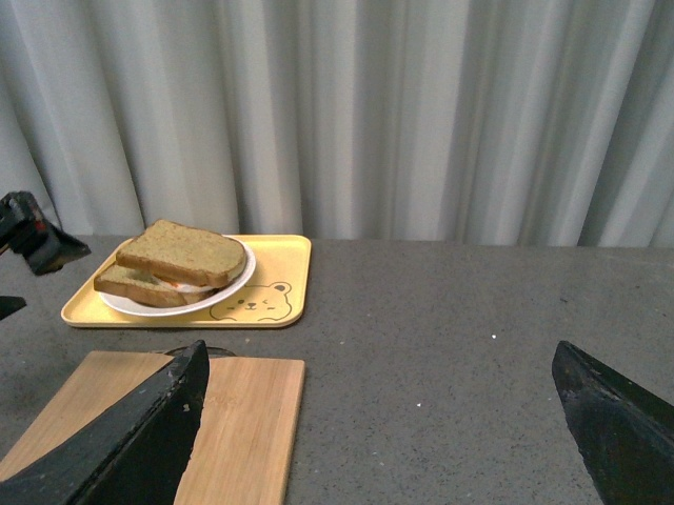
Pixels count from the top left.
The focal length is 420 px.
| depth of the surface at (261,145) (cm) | 65.7 |
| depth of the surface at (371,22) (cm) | 57.3 |
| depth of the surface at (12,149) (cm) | 65.2 |
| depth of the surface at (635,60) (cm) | 57.4 |
